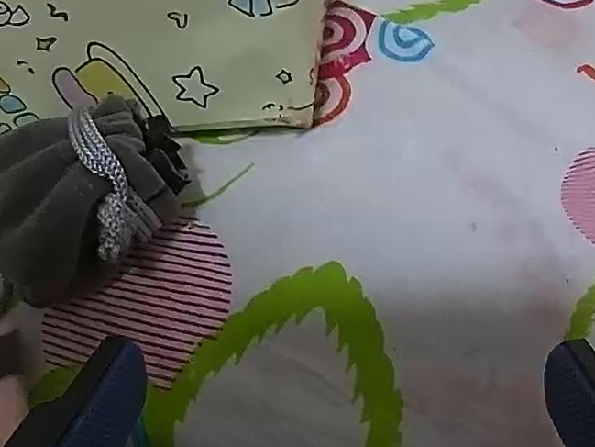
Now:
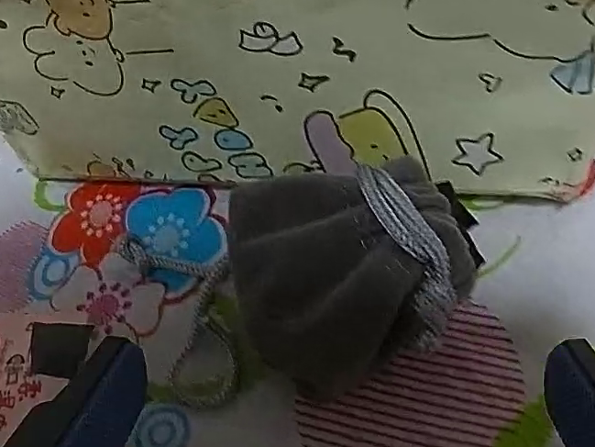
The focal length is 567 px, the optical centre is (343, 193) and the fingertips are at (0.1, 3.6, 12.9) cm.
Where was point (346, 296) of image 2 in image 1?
[42, 214]
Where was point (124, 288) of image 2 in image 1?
out of view
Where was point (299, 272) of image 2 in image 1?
[16, 199]
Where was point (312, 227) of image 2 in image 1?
[28, 161]
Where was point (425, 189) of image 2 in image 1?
[118, 118]
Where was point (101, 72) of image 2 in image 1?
out of view
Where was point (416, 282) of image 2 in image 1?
[100, 196]
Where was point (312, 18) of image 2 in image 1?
out of view
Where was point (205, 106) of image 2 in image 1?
out of view
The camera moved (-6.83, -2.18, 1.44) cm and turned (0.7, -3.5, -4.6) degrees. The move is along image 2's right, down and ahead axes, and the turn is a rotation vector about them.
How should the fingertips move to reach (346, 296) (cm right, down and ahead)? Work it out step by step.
In image 1: (42, 214)
Lens distortion: too large to triangulate
Depth by eye ≈ 11.9 cm
Right of the camera = (x - centre x) · depth / focal length = (346 - 343) · 11.9 / 567 = 0.1 cm
Down from the camera = (y - centre y) · depth / focal length = (296 - 193) · 11.9 / 567 = 2.2 cm
From the fingertips = (right, down, depth) - fingertips = (0.1, 2.2, 11.9) - (0.1, 3.6, 12.9) = (0.0, -1.4, -1.0) cm
Would closing now pinch that exact spot? maybe
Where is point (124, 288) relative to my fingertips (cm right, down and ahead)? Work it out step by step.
In image 1: out of view, so can't triangulate
Depth by eye ≈ 16.1 cm
Right of the camera ≈ -6.7 cm
Down from the camera ≈ 2.9 cm
From the fingertips = (right, down, depth) - fingertips = (-6.7, 2.9, 16.1) - (0.1, 3.6, 12.9) = (-6.8, -0.7, 3.2) cm
Would closing now pinch that exact spot? no
